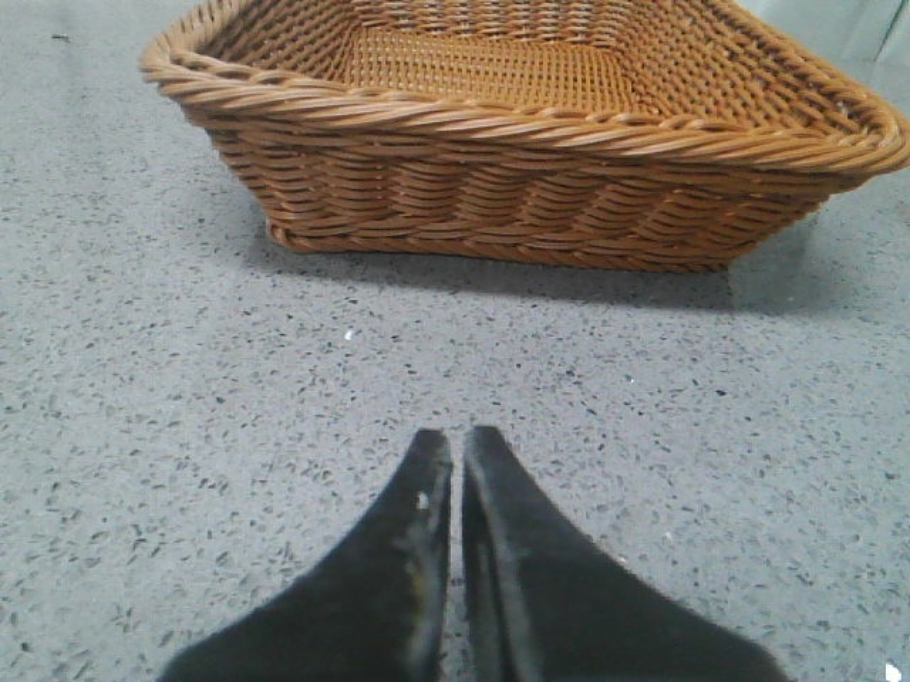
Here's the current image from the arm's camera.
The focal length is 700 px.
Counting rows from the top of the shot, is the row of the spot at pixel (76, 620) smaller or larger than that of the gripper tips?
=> larger
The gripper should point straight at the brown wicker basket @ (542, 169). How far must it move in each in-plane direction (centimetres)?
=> 2.8 right; 3.8 up
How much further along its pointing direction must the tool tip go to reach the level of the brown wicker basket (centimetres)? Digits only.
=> 11.5
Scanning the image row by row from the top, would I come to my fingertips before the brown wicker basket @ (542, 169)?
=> no
